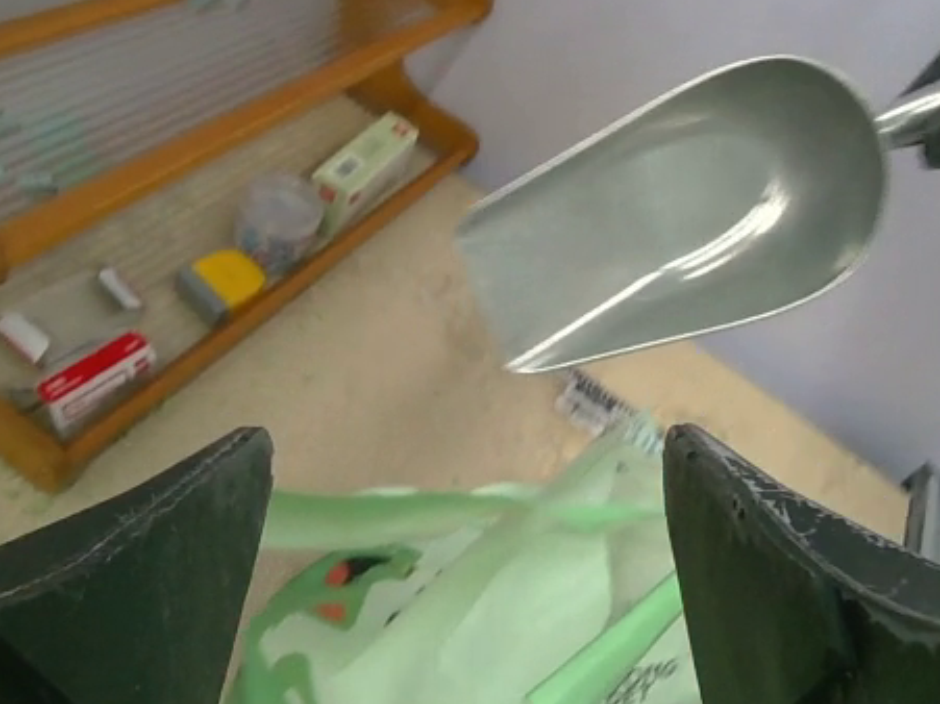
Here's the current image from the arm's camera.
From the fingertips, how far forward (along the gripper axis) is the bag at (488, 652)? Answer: Roughly 1 cm ahead of the tips.
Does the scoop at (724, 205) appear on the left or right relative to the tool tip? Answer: The scoop at (724, 205)? right.
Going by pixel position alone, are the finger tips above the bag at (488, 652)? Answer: Yes.
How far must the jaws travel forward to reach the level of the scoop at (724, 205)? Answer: Looks like 13 cm.
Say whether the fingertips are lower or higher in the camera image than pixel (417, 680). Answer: The fingertips are higher in the camera image.
